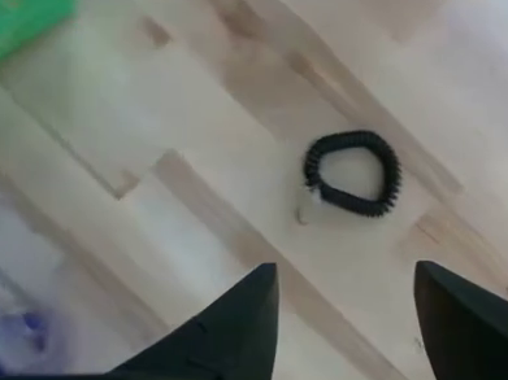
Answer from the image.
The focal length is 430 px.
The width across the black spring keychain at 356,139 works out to 2.2 inches.
